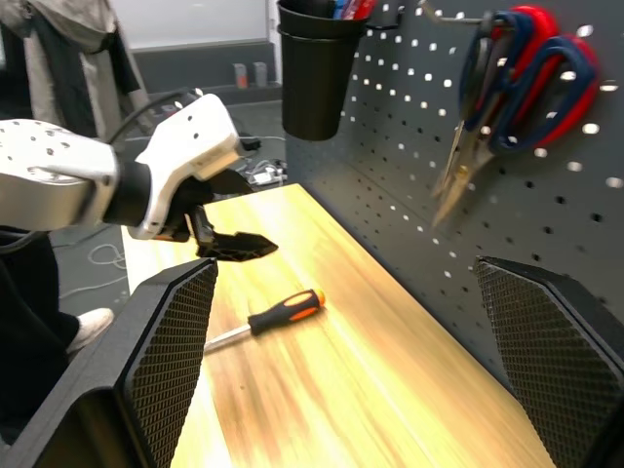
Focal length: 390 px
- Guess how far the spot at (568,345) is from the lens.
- 0.068 m
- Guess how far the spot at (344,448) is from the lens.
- 0.300 m
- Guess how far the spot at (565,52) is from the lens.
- 0.199 m
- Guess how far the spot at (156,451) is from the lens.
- 0.066 m
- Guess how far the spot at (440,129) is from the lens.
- 0.320 m
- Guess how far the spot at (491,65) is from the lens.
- 0.241 m
